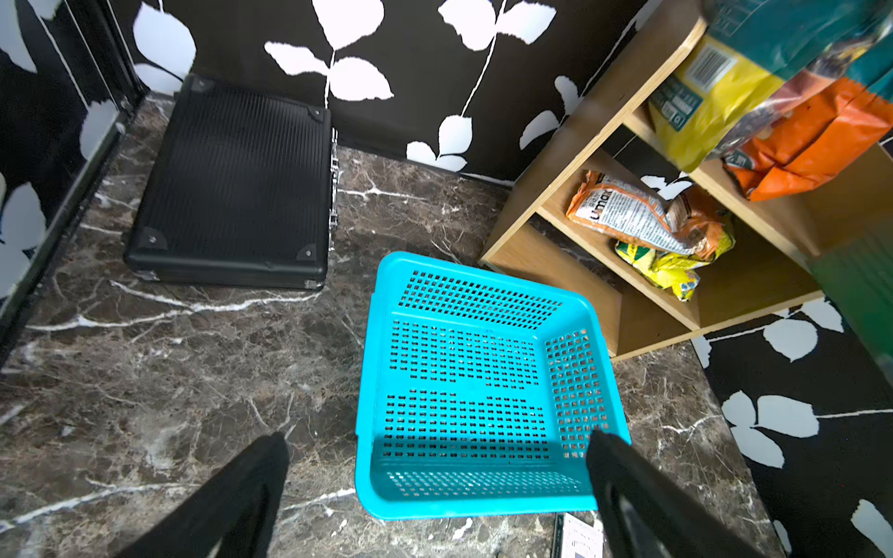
Any turquoise basket in view? (yes/no)
Yes
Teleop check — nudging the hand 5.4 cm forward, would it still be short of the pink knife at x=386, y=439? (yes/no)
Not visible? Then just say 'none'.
none
